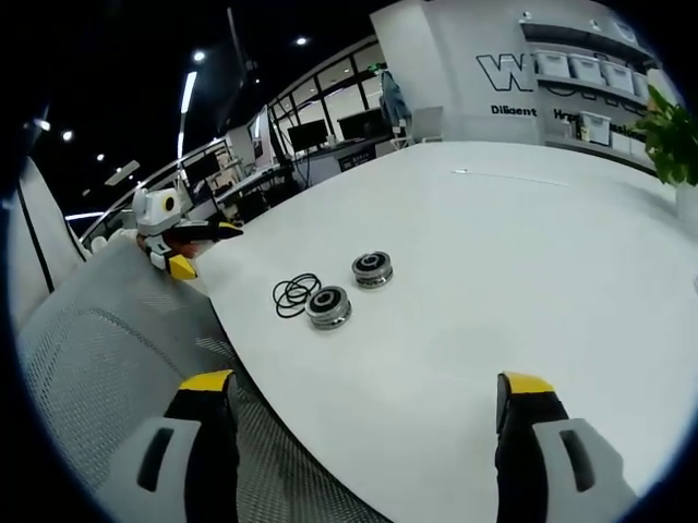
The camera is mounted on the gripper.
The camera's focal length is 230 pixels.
Estimate the camera's range to point (269, 326).

Around 0.23 meters

Depth-wise, point (374, 433) or point (433, 92): which comes first?

Point (374, 433)

What's the distance to point (232, 178) from the camera position?

Around 3.98 meters

For this image, determine the depth of point (481, 192).

Around 0.37 meters

So how far away from us is point (428, 131) in this picture?

Around 2.09 meters

Depth of point (454, 81) from the viewer?

Around 1.69 meters

